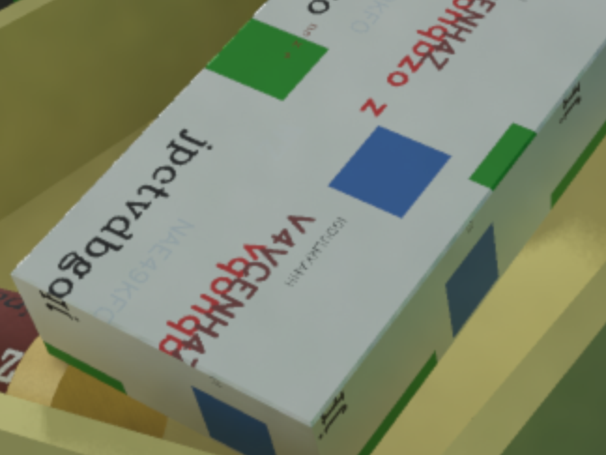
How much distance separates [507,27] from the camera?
46.9 cm

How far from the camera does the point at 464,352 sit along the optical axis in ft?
1.81

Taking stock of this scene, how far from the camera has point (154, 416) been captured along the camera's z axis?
50.5 cm

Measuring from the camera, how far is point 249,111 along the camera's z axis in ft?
1.52

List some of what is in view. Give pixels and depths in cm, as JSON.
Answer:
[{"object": "box", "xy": [350, 176], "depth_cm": 44.3}]

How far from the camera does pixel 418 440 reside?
51.3 centimetres
